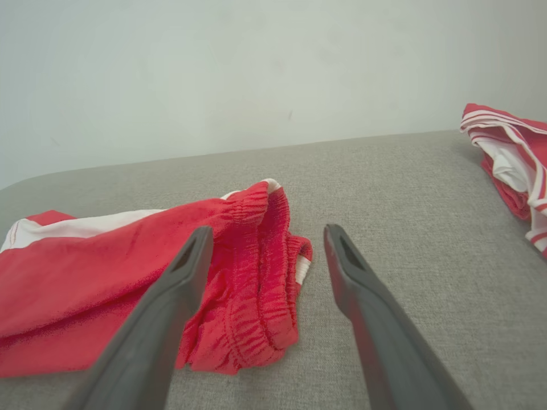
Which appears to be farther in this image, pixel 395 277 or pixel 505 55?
pixel 505 55

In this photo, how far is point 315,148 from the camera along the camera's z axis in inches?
15.14

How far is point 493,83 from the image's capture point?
465 mm

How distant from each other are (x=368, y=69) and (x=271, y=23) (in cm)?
18.0

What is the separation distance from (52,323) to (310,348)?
162 millimetres

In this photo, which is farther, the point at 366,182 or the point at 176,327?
the point at 366,182

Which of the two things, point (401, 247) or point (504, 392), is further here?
point (401, 247)

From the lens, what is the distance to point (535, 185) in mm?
173

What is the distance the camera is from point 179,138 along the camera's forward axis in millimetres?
616

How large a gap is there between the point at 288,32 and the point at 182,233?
1.453 ft

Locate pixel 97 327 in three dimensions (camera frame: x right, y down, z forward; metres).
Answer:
(-0.109, 0.075, 0.167)

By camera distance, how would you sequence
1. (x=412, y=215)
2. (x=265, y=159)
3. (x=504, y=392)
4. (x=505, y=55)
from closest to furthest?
(x=504, y=392) < (x=412, y=215) < (x=265, y=159) < (x=505, y=55)

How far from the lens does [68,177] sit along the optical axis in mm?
450

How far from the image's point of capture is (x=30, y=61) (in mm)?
581

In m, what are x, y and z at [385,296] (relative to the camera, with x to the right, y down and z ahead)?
(0.030, 0.025, 0.074)

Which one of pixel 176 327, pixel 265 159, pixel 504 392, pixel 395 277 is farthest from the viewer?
pixel 265 159

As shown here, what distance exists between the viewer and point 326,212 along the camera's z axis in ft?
0.802

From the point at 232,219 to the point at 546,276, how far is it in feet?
0.622

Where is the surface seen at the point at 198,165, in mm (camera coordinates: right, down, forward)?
(-104, -54, 393)

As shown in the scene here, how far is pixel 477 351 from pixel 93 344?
0.215 metres

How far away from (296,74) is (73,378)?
1.690 feet

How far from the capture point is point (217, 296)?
6.02 inches

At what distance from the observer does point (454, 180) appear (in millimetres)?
252
